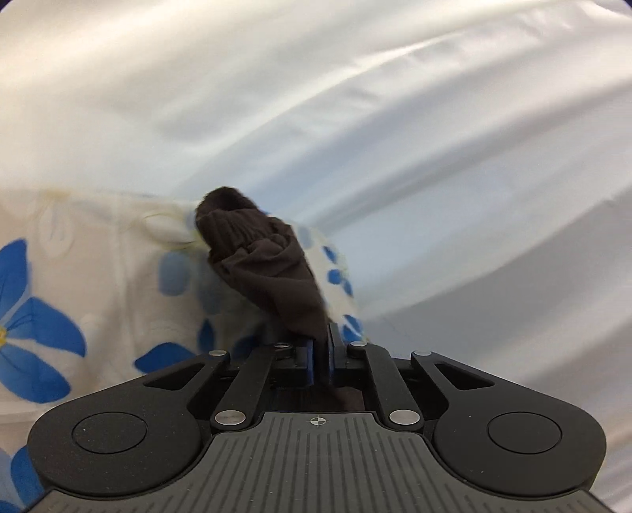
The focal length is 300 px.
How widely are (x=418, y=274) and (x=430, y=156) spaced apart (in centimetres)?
19.3

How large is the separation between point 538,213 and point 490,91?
216mm

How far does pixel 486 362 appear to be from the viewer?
0.426m

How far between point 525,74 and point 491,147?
0.171m

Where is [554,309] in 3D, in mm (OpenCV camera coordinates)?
(398, 81, 370)

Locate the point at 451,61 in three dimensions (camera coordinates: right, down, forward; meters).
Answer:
(0.220, -0.329, 0.364)

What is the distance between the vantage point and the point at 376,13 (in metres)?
0.350

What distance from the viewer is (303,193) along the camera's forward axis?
1.568 feet

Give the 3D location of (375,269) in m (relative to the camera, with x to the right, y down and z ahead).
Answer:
(0.097, 0.014, 0.493)

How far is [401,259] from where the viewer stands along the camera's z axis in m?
0.476

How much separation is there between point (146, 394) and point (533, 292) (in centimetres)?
51.6

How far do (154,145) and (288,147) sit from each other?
0.255 meters

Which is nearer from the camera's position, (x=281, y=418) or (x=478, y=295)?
(x=281, y=418)

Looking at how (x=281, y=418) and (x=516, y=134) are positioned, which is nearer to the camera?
(x=281, y=418)

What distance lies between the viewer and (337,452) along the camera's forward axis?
5.0 cm

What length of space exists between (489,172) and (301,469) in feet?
1.600

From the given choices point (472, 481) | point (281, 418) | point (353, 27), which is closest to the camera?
point (472, 481)

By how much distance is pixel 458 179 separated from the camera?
42.2 cm

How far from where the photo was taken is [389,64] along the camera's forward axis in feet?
1.272

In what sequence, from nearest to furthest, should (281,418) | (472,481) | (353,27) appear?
(472,481)
(281,418)
(353,27)

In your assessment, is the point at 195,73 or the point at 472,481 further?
the point at 195,73

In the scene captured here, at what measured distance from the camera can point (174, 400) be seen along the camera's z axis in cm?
6.3

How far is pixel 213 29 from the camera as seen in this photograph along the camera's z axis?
1.238 feet
